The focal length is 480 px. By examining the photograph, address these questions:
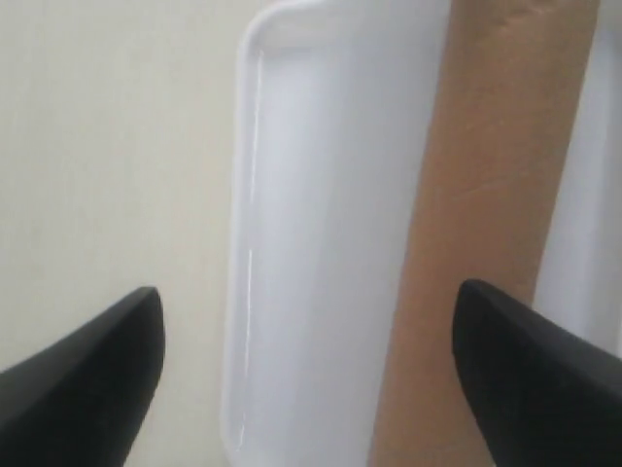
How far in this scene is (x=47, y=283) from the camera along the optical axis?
1.236ft

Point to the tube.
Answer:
(486, 194)

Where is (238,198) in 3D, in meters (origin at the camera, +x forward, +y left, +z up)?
(0.284, 0.042, 0.008)

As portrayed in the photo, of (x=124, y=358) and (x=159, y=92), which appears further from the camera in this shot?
(x=159, y=92)

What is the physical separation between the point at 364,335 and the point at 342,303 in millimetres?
20

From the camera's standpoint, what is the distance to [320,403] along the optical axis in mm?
264

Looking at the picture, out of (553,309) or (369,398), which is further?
(369,398)

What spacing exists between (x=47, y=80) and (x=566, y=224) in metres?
0.356

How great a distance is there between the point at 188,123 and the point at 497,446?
25.4 cm

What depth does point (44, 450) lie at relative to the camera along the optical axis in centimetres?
6.1

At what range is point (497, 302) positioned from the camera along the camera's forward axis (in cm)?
10.4

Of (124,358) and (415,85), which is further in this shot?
(415,85)

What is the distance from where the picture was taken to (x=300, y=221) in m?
0.264

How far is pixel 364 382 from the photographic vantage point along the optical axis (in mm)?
250

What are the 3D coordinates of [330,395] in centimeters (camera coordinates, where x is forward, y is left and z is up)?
(26.1, -1.2, -9.9)

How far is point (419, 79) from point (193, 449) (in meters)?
0.263

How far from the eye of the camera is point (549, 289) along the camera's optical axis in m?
0.207

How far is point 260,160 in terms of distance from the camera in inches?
10.81
